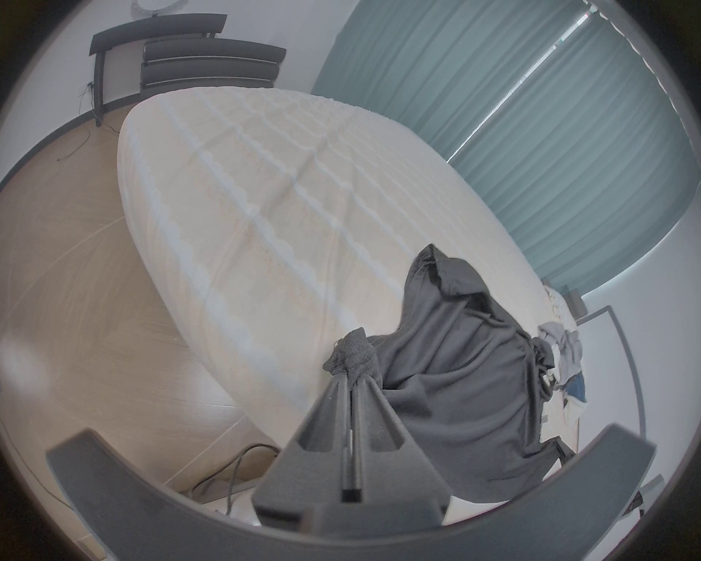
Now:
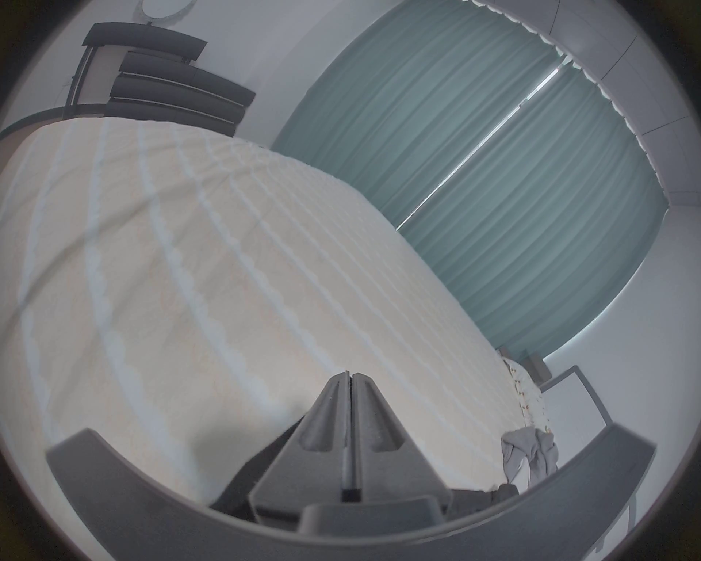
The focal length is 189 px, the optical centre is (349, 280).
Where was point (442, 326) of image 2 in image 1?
[492, 236]
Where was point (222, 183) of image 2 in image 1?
[344, 132]
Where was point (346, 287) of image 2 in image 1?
[432, 195]
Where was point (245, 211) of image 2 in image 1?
[367, 149]
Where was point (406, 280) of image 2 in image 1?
[463, 200]
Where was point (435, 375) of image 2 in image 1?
[489, 257]
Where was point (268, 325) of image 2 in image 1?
[409, 204]
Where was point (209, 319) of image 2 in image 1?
[388, 197]
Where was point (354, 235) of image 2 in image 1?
[423, 165]
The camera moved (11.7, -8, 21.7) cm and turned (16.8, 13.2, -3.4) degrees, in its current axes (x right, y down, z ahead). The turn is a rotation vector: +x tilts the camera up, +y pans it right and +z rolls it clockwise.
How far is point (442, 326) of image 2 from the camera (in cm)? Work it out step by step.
In image 1: (492, 236)
Lens distortion: too large to triangulate
Depth: about 53.4 cm
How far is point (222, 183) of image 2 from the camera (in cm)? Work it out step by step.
In image 1: (344, 132)
Lens distortion: too large to triangulate
Depth: about 25.9 cm
